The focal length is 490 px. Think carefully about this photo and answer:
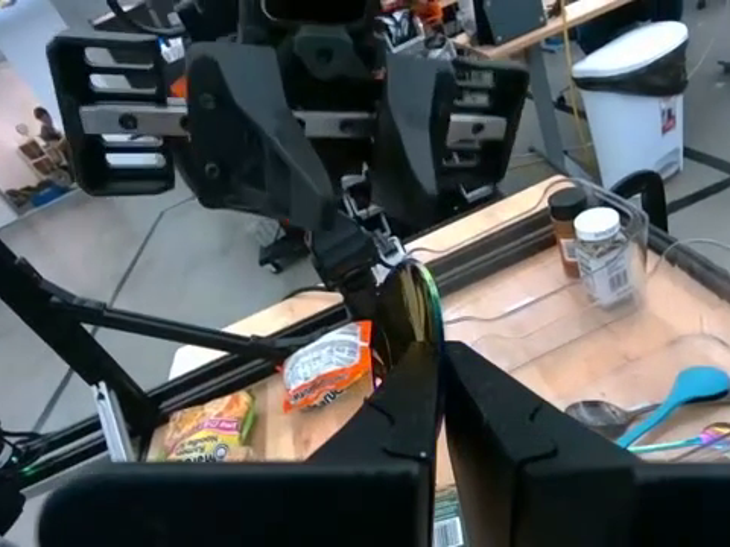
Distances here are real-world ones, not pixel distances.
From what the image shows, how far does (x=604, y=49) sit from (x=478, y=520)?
238.3 centimetres

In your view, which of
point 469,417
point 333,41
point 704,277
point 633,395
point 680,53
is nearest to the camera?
point 469,417

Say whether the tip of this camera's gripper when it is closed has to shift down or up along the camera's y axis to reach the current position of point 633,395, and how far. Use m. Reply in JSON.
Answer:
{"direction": "down", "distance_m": 0.098}

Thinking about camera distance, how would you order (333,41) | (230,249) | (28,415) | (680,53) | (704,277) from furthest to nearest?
(230,249), (28,415), (680,53), (704,277), (333,41)

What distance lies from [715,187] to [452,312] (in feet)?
6.33

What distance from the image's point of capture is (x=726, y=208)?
6.087ft

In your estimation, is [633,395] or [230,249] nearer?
[633,395]

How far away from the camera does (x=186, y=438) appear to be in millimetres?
624

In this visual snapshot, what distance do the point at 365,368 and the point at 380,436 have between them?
550 millimetres

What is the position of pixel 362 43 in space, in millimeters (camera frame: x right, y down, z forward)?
(-1, -94, 201)

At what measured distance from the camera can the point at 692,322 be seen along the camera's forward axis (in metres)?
0.49

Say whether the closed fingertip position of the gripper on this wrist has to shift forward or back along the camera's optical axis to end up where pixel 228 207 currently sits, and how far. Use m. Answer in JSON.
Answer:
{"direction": "forward", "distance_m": 0.086}

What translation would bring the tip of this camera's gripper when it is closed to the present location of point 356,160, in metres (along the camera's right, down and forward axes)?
(-0.019, -0.068, 0.106)

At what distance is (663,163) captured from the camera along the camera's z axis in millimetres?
2055

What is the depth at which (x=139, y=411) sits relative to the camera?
0.71 meters

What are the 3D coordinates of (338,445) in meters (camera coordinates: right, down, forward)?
(-0.003, 0.022, 0.062)

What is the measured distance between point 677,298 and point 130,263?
162.36 inches

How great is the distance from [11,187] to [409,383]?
6144 millimetres

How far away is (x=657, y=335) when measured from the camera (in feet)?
1.63

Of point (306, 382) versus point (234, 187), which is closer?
point (234, 187)

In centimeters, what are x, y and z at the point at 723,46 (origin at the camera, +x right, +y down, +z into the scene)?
(222.1, -141.0, 292.3)

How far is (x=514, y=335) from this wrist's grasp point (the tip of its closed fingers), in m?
0.51

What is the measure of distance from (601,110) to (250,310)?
6.279ft

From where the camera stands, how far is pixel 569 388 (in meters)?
0.49

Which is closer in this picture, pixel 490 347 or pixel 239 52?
pixel 239 52

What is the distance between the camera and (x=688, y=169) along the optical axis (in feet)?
7.07

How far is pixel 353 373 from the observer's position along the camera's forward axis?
1.969 ft
